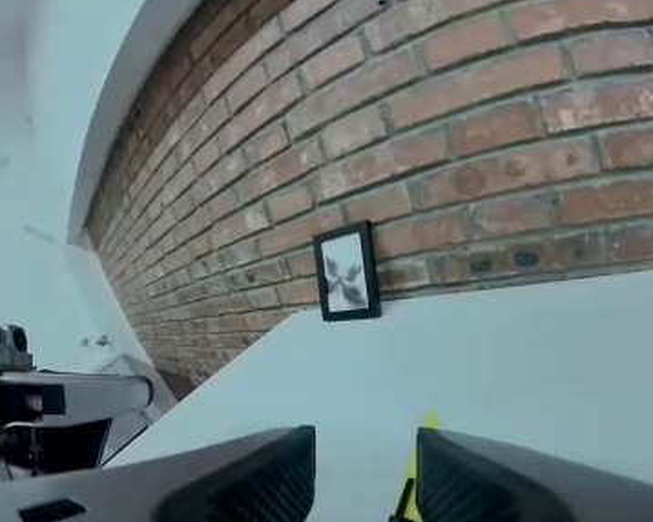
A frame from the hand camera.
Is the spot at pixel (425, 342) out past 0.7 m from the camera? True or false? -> false
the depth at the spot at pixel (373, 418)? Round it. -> around 21 cm
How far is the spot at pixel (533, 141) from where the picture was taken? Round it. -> around 27 cm
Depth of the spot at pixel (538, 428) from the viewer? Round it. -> around 13 cm
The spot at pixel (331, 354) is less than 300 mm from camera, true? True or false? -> false
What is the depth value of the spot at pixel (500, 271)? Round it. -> around 33 cm
